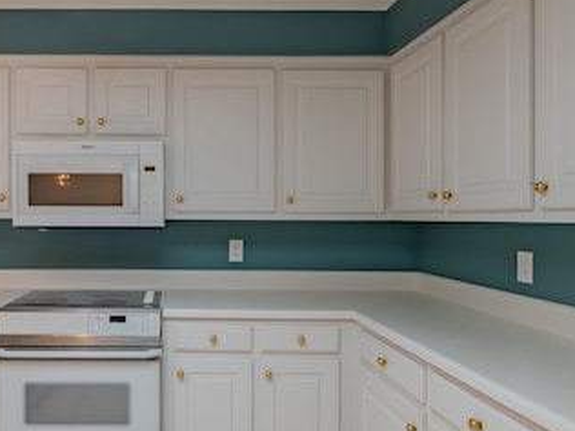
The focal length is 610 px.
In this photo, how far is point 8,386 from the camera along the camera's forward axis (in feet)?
8.59

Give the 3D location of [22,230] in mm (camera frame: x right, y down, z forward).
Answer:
(-1403, 74, 3186)

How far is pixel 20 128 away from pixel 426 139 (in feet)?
6.29

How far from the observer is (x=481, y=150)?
6.66 ft

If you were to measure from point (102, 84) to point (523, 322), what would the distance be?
84.6 inches

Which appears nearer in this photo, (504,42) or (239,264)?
(504,42)

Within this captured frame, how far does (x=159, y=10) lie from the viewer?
10.1 feet

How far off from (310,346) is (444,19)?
4.79 ft

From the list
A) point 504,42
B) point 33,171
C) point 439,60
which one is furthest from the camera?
point 33,171

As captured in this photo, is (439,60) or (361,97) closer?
(439,60)

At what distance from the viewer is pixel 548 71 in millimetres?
1634

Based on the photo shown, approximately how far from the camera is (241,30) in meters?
3.10

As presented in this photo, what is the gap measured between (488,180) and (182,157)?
1531mm

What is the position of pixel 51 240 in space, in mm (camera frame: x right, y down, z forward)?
(-1248, 131, 3189)

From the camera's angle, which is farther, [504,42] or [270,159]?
[270,159]

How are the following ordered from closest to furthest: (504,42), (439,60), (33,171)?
(504,42), (439,60), (33,171)

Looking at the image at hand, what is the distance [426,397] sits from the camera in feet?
6.13

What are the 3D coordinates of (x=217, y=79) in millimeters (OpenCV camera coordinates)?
(-347, -676, 2955)

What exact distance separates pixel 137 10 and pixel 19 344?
172 cm

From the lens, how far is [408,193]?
8.97 ft

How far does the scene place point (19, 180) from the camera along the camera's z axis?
2846 millimetres

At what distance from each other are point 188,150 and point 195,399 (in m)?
1.16

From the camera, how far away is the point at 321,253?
3265mm
